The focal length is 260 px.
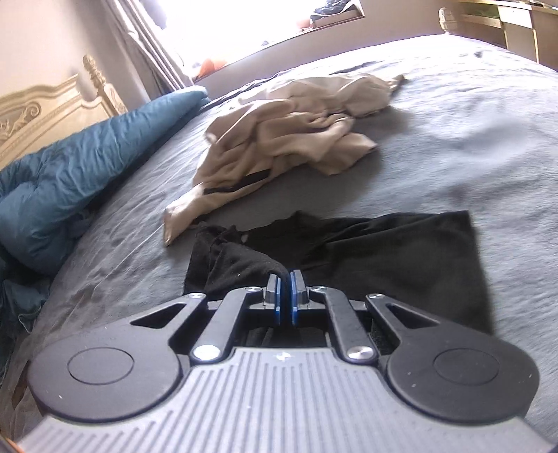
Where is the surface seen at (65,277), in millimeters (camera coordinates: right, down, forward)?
(-597, 172, 507)

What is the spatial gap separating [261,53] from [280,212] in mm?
1681

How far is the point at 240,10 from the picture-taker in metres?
1.705

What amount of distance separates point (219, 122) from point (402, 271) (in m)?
0.335

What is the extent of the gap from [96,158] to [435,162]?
3.140 feet

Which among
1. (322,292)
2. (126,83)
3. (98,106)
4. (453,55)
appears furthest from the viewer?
(126,83)

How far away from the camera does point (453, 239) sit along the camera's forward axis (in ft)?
0.598

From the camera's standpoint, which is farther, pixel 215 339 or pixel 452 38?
pixel 452 38

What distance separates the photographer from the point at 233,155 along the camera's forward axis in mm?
377

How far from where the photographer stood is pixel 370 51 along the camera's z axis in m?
0.827

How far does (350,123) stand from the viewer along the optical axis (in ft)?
1.117

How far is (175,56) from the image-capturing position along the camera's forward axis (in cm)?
160.8

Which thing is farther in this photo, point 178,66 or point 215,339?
point 178,66

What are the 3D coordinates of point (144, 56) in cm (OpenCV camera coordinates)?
(-101.7, -117.4, 144.2)

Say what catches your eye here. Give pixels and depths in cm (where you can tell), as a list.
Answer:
- carved cream headboard [42, 111]
- grey bedspread [470, 139]: 26.2 cm

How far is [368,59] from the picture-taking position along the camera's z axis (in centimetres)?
73.6

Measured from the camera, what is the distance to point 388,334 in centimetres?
6.5

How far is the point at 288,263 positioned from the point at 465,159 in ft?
0.781
